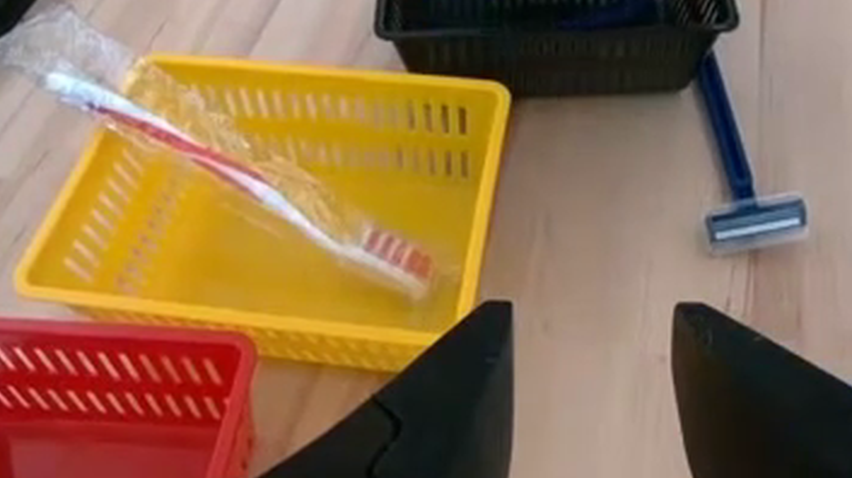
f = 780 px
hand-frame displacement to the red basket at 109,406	Left 156mm, down 102mm, forward 134mm
